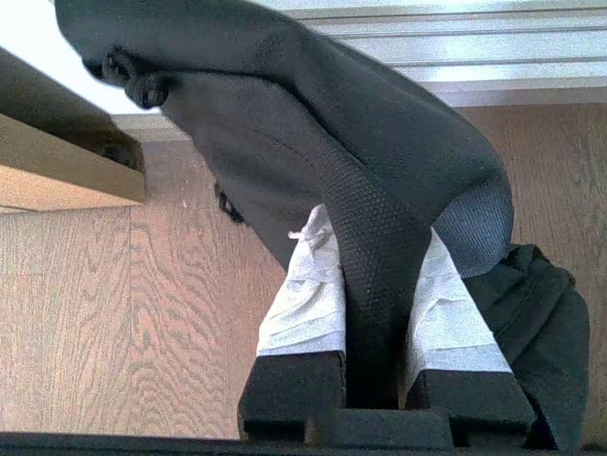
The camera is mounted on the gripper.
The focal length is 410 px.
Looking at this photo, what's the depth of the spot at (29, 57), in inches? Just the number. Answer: 15.0
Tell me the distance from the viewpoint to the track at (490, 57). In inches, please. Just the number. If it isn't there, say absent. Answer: 19.8
